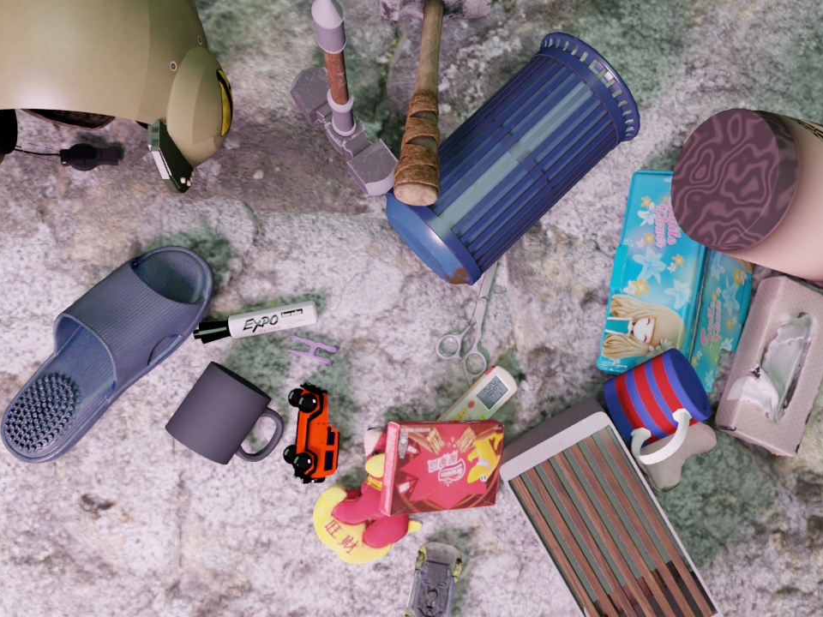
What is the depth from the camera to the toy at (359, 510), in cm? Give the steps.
Edges: (367, 430), (406, 534)
Actual span across the line of sight ≈ 11.2 cm
Span in pixels = √((406 - 367)² + (534 - 430)²) = 111 px
Focal length ≈ 790 px
Depth = focal length · actual span / span in pixels = 790 · 11.2 / 111 = 79.7 cm
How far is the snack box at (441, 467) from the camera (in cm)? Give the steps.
Edges: (383, 466), (500, 466)
Actual span across the line of sight ≈ 11.8 cm
Span in pixels = 500 - 383 = 117 px
Depth = focal length · actual span / span in pixels = 790 · 11.8 / 117 = 79.7 cm
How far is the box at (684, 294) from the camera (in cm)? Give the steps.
Edges: (656, 171), (616, 374)
Actual span across the line of sight ≈ 22.4 cm
Span in pixels = √((656 - 616)² + (374 - 171)²) = 207 px
Depth = focal length · actual span / span in pixels = 790 · 22.4 / 207 = 85.5 cm
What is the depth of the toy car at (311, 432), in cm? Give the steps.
Edges: (313, 384), (305, 483)
Actual span across the line of sight ≈ 10.0 cm
Span in pixels = √((313 - 305)² + (483 - 384)²) = 99 px
Depth = focal length · actual span / span in pixels = 790 · 10.0 / 99 = 79.8 cm
